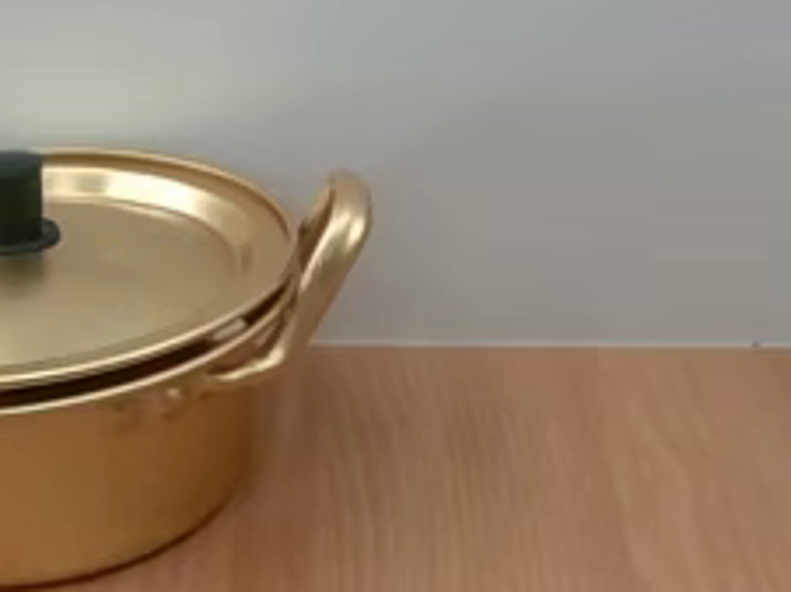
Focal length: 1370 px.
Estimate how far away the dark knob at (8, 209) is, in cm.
39.1
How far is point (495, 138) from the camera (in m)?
0.474
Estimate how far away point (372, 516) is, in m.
0.408
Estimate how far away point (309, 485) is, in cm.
42.3
